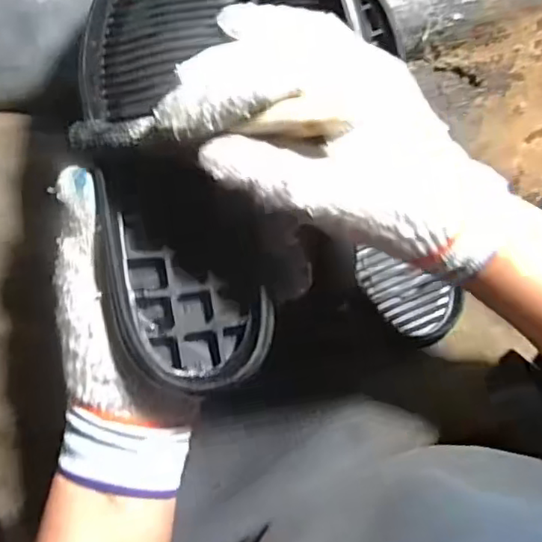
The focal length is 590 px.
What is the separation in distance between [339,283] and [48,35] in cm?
28.8

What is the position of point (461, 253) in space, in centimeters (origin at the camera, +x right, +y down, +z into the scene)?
(8.7, -1.0, 28.0)

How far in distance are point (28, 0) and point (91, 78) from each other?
0.519ft

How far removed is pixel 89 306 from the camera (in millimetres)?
303

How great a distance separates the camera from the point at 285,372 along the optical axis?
1.510 ft

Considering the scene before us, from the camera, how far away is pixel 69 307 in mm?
304

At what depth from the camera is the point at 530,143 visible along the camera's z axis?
517 mm

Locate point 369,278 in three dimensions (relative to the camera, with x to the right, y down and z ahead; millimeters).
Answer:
(73, 3, 457)

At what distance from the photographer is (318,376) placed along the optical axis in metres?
0.455

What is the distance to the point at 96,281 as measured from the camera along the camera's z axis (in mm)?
304

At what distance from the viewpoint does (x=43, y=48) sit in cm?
41.8

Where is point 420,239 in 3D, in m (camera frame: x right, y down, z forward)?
(0.067, -0.016, 0.272)

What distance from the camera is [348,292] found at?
1.475 feet

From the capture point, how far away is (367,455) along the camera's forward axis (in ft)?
1.218

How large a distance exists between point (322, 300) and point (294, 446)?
0.105m
